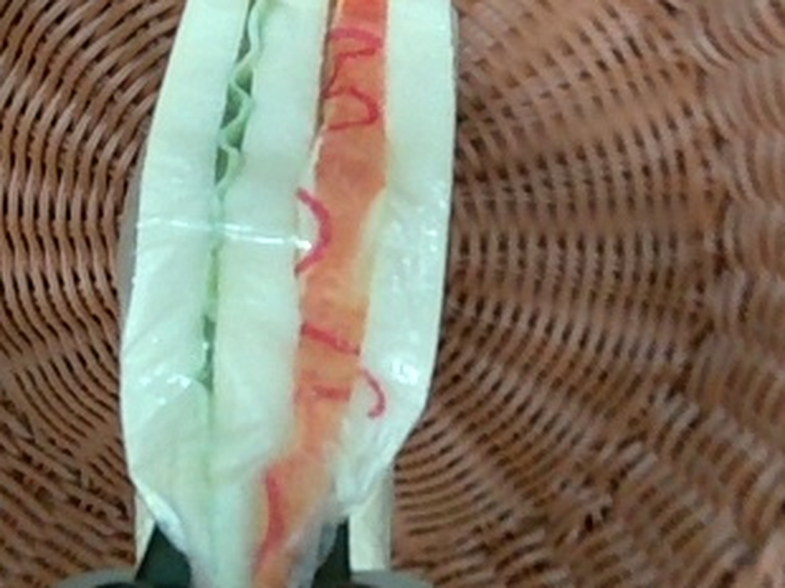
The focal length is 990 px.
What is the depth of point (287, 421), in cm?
13.5
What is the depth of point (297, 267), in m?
0.144
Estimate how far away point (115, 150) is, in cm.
26.8
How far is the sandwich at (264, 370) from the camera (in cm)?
14.1
